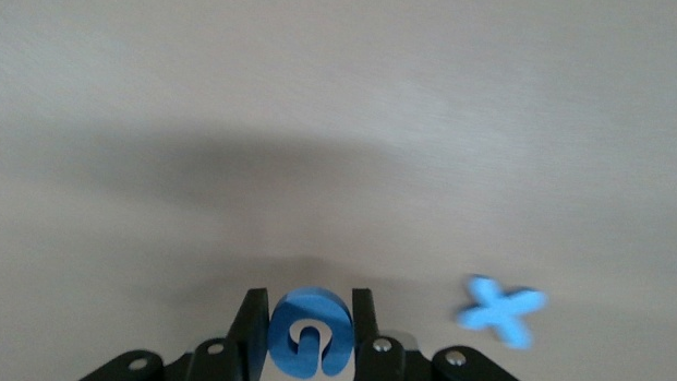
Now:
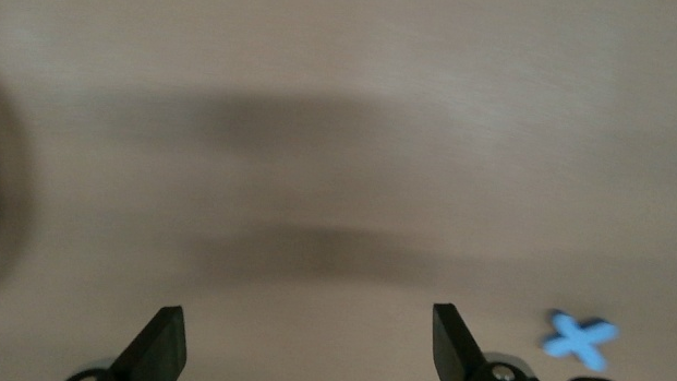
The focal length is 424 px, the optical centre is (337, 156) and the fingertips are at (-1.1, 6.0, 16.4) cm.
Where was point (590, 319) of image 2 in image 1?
[517, 287]
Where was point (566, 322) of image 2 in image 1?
[489, 289]
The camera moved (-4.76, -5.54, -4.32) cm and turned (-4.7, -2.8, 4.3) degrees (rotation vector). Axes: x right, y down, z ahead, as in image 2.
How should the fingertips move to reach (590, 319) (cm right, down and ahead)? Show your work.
Match in image 1: (517, 287)
Lens distortion: small
With the camera's turn undone = (517, 287) rotated by (4.7, 2.8, -4.3) degrees = (546, 238)
Shift in y = 238 - 319 = -81 px
Pixels from centre = 238 - 156 = 82 px
Depth = (focal length * move down - pixels from centre * move ahead) / shift = (424 * (-5.54) - 82 * (-4.32)) / (-81) = (-2348.96 - (-354.24)) / (-81) = -1994.72 / (-81) = 24.6 cm
Right of the camera: about 14.9 cm
Down from the camera: about 9.6 cm
Offset = (right, down, depth) - fingertips = (14.9, 9.6, 24.6) - (-1.1, 6.0, 16.4) = (16.0, 3.6, 8.2) cm
Between the fingers? no
